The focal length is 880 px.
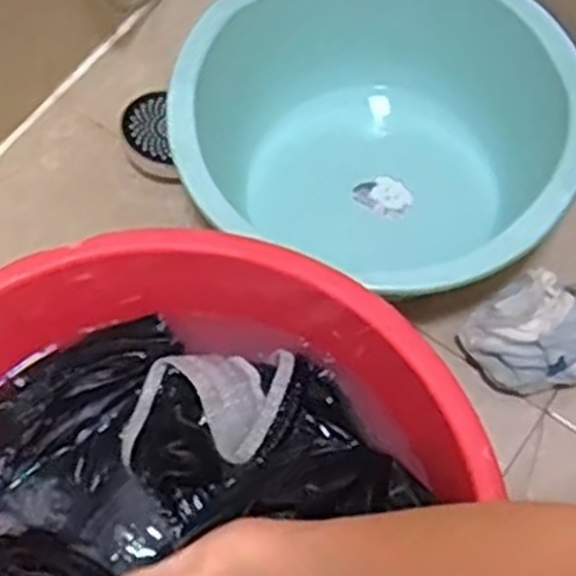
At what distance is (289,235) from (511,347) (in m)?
0.264

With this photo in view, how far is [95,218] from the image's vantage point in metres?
0.949

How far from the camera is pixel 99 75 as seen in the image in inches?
39.75

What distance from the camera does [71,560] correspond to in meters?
0.675

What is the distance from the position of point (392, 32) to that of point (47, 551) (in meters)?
0.575

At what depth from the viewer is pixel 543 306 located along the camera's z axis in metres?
0.779

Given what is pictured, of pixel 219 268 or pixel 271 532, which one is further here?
pixel 219 268

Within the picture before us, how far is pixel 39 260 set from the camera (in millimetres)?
696

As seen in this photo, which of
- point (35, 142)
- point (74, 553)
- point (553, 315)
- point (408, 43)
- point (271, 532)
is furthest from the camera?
point (35, 142)

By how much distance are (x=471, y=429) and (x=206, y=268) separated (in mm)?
240

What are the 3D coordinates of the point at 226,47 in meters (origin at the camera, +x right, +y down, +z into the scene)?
(-0.060, -0.235, 0.858)

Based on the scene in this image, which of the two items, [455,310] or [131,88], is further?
[131,88]

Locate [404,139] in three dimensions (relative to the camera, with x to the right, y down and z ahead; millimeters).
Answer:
(121, -154, 909)

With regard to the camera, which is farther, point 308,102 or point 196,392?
point 308,102

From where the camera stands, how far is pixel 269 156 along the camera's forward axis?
0.910m

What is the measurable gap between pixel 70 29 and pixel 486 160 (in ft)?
1.551

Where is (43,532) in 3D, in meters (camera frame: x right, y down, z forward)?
(-0.192, 0.192, 0.687)

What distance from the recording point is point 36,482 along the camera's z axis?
71.0 centimetres

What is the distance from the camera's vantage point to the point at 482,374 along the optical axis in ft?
2.754

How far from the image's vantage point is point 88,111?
98.2 centimetres

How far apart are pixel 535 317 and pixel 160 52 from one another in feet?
1.773

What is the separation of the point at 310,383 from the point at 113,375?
0.173 meters

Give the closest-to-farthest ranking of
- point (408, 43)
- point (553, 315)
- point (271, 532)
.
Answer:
point (271, 532) → point (553, 315) → point (408, 43)
